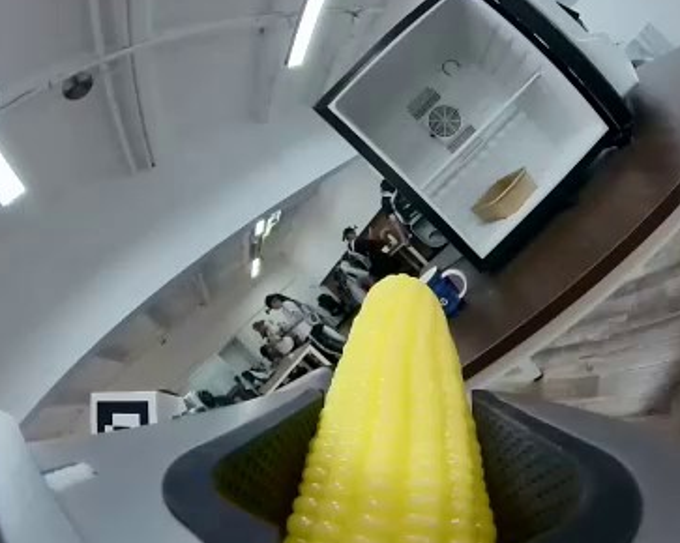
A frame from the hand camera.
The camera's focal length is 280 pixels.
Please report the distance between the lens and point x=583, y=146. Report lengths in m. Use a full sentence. Along the camera's viewing axis, point x=583, y=146 is 0.401 m out.
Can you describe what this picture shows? A gripper holds a yellow corn cob in a tilted view of a room, with an open fridge-like box on a brown counter and people at tables in the background.
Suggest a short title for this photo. Gripper at work in a room
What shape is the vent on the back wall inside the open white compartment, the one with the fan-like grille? Round
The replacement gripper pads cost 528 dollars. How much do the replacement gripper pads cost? They cost 528 dollars.
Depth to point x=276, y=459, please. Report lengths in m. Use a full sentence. The camera is separated from point x=276, y=459 by 0.084 m.
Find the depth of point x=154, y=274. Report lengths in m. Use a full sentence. The distance from the camera to point x=154, y=274 is 2.774 m.
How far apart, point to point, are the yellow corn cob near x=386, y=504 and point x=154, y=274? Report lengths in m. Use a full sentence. The 3D distance between the yellow corn cob near x=386, y=504 and point x=154, y=274 comes to 3.319 m.
